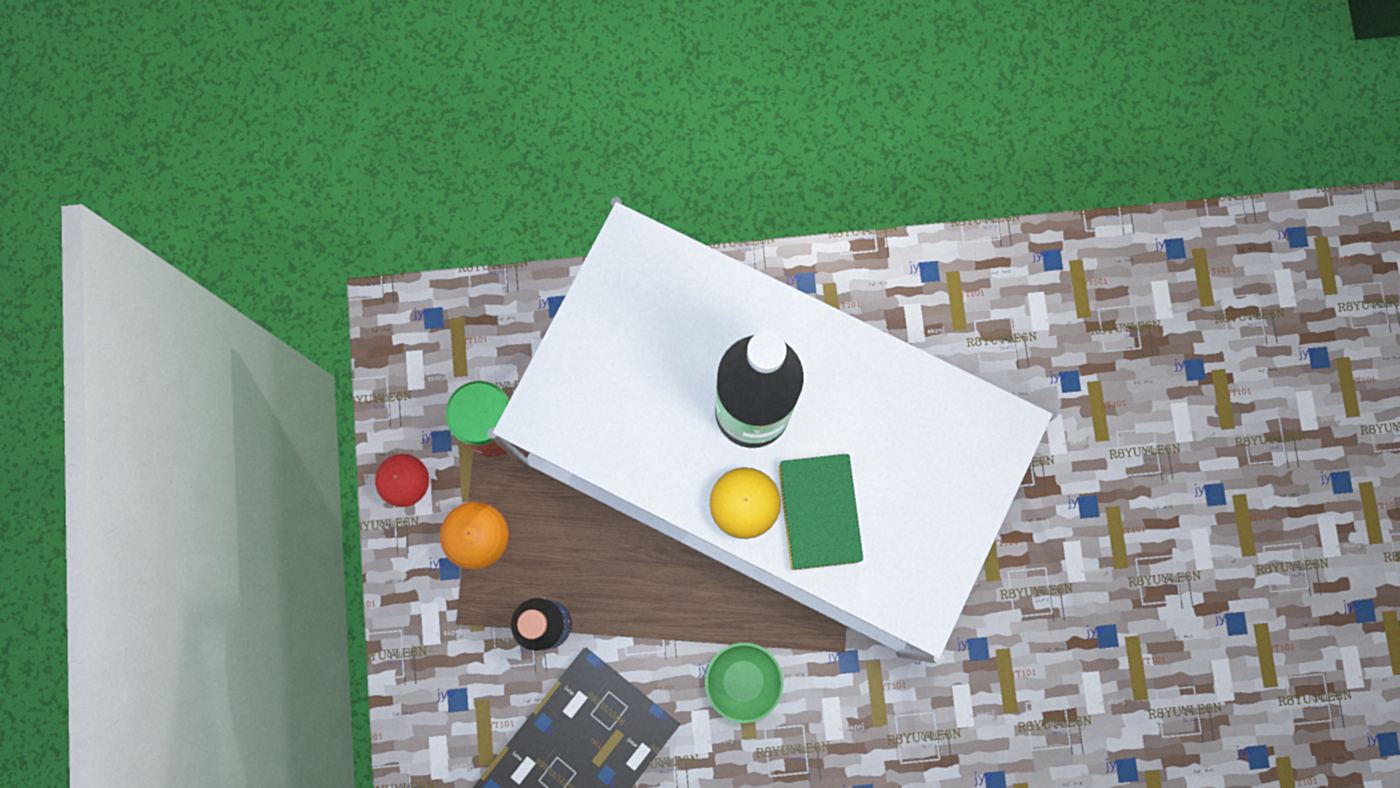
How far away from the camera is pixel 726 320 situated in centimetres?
136.2

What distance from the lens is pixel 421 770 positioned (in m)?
1.540

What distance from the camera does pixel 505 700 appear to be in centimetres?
155.4

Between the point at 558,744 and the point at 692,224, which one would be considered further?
the point at 692,224

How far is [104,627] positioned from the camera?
4.243 ft

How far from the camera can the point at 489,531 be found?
1.519 metres

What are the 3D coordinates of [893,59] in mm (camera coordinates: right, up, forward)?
(340, 587, 2345)

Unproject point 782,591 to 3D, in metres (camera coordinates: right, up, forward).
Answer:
(0.096, -0.230, 1.559)

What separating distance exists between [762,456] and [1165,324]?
60.2 cm

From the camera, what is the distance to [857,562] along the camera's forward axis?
50.88 inches

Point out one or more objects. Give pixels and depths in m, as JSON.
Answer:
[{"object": "bowl", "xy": [744, 682], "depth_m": 1.553}, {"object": "bottle", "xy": [540, 624], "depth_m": 1.422}]

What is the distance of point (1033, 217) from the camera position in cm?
165.4

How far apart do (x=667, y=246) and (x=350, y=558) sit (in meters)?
1.069

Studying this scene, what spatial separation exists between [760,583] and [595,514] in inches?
8.34

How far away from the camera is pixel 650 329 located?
136.1cm

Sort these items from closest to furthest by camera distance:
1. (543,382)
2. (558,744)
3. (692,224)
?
(543,382), (558,744), (692,224)

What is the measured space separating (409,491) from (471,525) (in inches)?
3.52

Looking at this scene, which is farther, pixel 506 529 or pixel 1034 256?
pixel 1034 256
